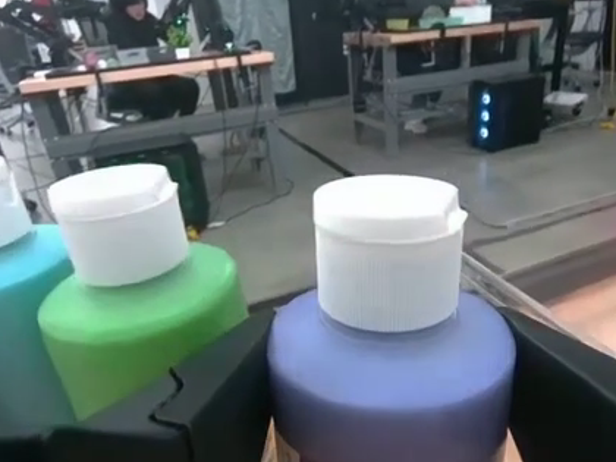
1. Looking at this photo, what's the depth of the white flip cap at pixel (389,260) (centimetres)?
8
2. Looking at this photo, what's the depth of the green bottle at pixel (138,304) (centimetres)?
11
3. Looking at this photo, what's the depth of point (40,72) (centimetres)?
260
4. Looking at this photo, what's the depth of point (123,35) (centimetres)?
273
5. Looking at this photo, what's the depth of point (323,40) (centimetres)?
460
